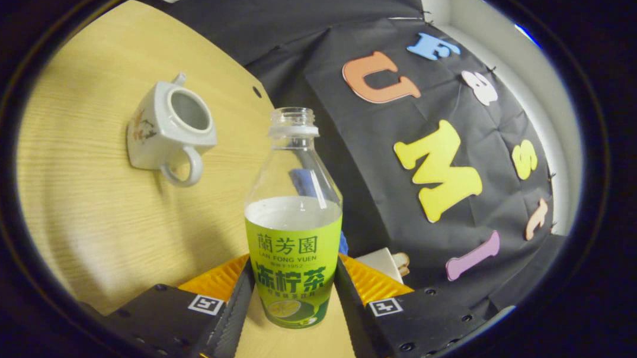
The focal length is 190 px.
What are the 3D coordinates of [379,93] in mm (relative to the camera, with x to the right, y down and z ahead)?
(270, -408, 703)

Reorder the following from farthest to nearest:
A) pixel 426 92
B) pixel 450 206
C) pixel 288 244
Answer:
1. pixel 426 92
2. pixel 450 206
3. pixel 288 244

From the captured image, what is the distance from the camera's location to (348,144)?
68.3cm

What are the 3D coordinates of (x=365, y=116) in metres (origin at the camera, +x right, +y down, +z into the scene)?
(0.188, -0.272, 0.692)

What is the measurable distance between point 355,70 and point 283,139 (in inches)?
33.55

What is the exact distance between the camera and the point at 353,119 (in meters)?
0.696

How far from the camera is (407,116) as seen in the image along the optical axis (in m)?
0.670

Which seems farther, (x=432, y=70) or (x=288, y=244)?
(x=432, y=70)

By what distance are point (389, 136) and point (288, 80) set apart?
53.9 cm

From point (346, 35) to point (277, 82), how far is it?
21.88 inches

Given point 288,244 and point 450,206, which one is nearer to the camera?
point 288,244

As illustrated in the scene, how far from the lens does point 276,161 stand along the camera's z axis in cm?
10.2

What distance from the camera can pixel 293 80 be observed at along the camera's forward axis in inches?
30.02

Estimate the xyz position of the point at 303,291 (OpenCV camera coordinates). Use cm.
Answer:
(-0.7, 7.9, 9.7)

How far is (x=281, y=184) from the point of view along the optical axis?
0.098 m

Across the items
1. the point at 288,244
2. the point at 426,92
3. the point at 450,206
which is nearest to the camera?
the point at 288,244

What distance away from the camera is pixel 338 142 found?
0.690 meters

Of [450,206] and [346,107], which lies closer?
[450,206]

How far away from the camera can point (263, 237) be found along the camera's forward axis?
9.3 cm

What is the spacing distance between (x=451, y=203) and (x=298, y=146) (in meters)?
0.719

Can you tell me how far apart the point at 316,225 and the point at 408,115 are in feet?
2.473

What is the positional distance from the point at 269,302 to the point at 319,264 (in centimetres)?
5.5

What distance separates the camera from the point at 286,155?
0.103m
